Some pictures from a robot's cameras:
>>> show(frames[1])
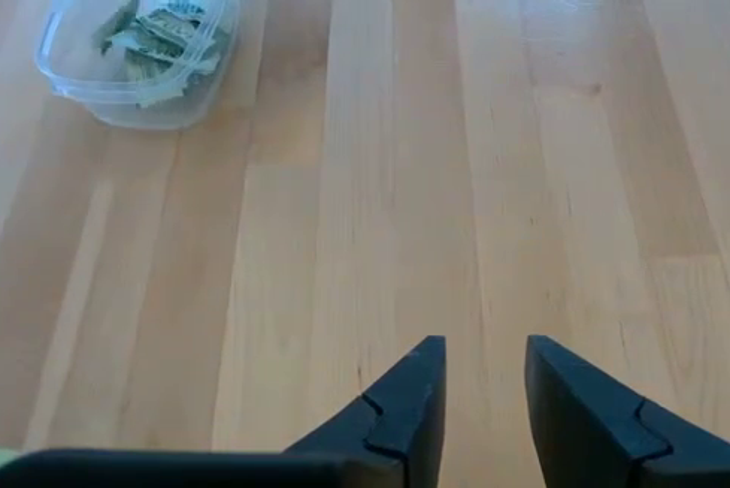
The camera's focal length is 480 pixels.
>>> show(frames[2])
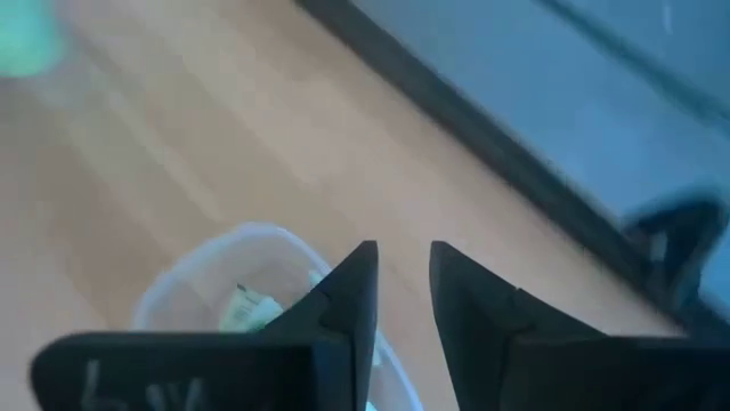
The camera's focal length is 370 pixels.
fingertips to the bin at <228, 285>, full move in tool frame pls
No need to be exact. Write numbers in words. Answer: nine centimetres left, then seven centimetres down, then nine centimetres forward
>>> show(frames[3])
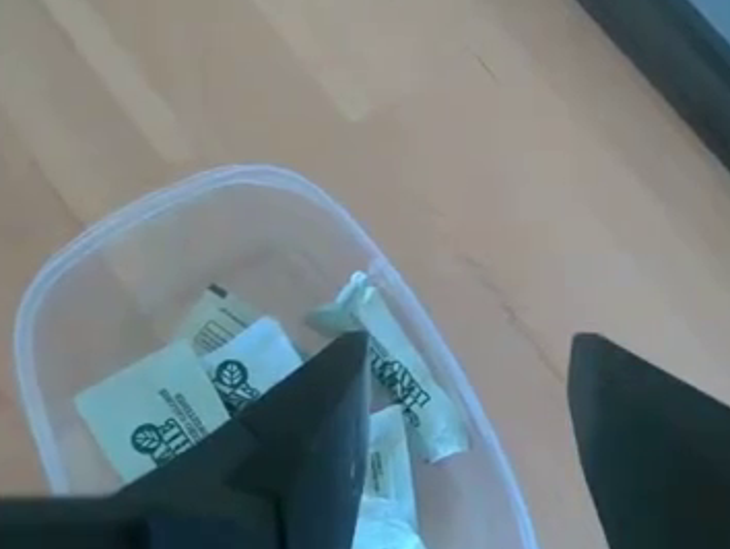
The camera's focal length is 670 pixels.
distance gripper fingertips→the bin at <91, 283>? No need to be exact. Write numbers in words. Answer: fifteen centimetres
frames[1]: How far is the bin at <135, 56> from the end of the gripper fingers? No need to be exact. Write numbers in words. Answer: thirty-two centimetres
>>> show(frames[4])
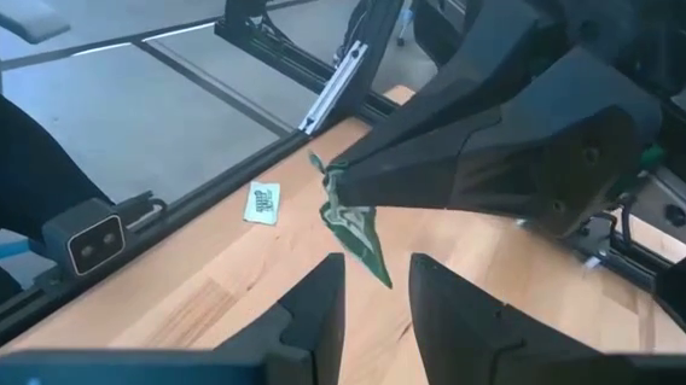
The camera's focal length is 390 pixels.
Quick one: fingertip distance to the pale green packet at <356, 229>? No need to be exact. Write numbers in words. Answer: two centimetres
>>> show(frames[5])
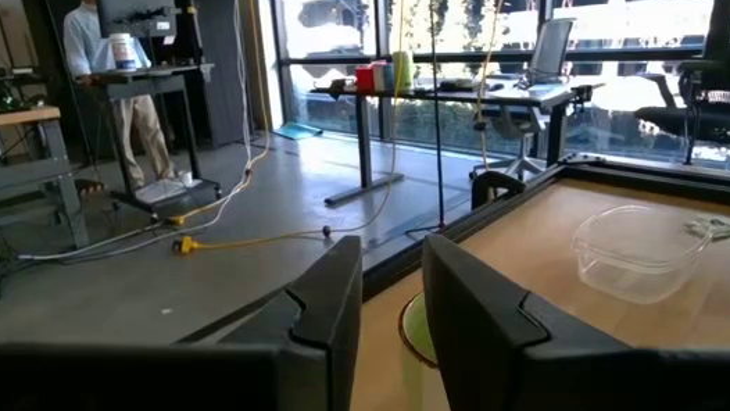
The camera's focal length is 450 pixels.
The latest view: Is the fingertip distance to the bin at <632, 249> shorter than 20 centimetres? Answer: no
